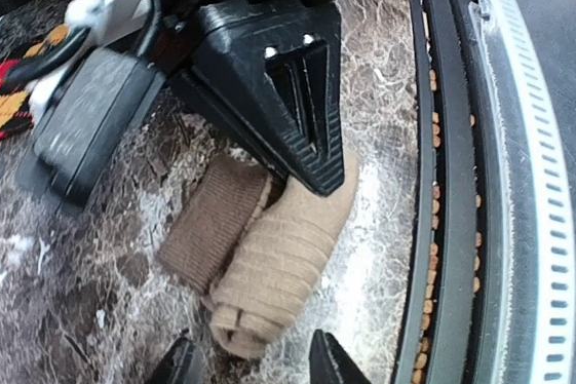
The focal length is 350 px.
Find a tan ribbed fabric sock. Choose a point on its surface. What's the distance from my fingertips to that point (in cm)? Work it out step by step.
Where the fingertips would meet: at (255, 349), depth ≈ 9.2 cm
Tan ribbed fabric sock: at (266, 288), depth ≈ 12.4 cm
Ahead = object depth - fingertip depth = 12.4 - 9.2 = 3.2 cm
Right of the fingertips ≈ 0.5 cm
Down from the fingertips ≈ -0.8 cm
Distance = √(ahead² + right² + down²) = √(3.2² + 0.5² + (-0.8)²) = 3.3 cm
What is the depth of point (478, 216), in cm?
17.3
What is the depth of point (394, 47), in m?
0.22
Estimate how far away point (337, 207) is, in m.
0.14
